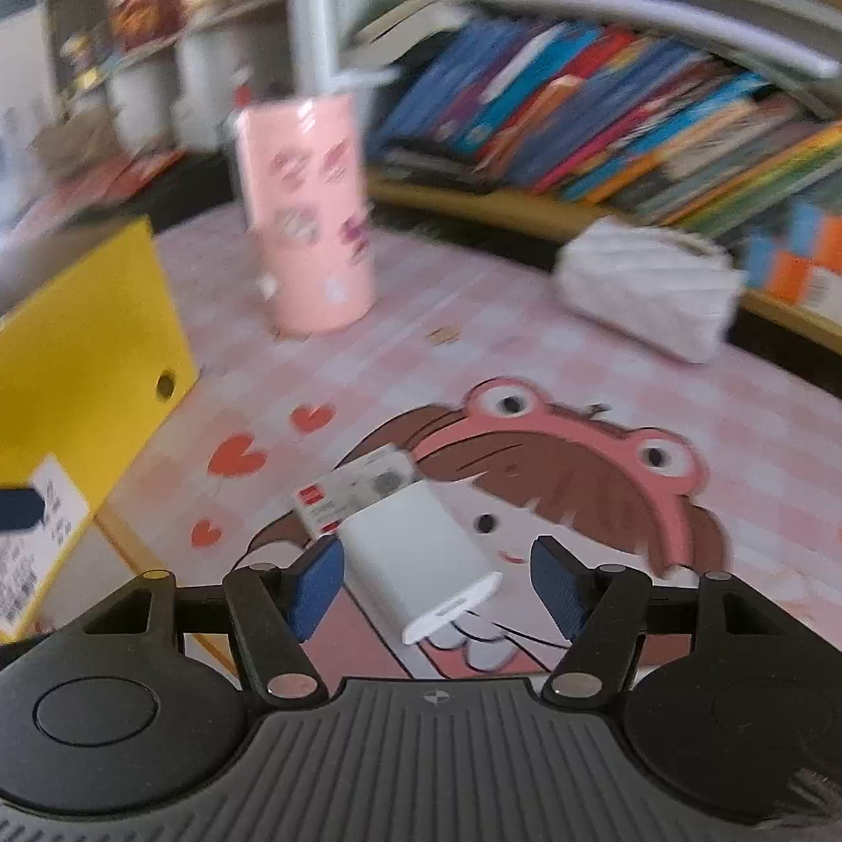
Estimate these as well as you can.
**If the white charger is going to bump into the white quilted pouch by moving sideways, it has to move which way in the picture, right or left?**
right

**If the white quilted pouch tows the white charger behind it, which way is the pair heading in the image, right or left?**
right

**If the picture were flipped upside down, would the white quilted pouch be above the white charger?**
no

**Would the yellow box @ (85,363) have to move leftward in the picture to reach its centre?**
no

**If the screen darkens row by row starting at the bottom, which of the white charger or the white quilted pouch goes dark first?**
the white charger

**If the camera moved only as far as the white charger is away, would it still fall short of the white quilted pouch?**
yes

